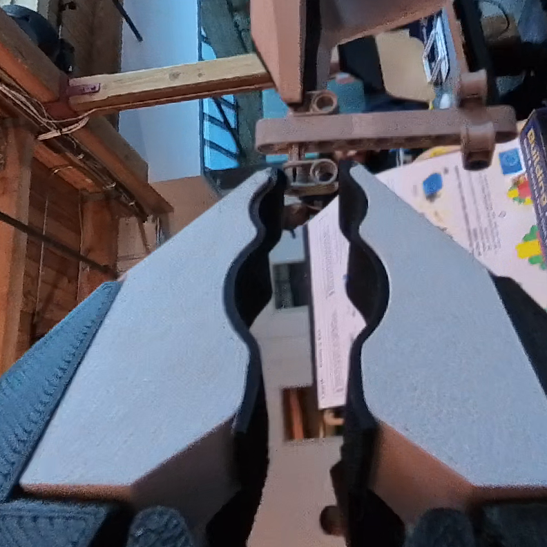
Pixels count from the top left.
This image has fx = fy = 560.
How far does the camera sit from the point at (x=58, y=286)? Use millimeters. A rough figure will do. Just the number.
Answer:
4418
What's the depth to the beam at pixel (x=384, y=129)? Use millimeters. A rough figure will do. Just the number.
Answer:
146
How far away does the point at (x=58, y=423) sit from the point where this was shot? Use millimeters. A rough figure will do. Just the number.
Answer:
76
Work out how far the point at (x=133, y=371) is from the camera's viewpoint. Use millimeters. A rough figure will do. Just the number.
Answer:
82
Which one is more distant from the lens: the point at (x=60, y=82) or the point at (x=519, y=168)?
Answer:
point at (x=60, y=82)
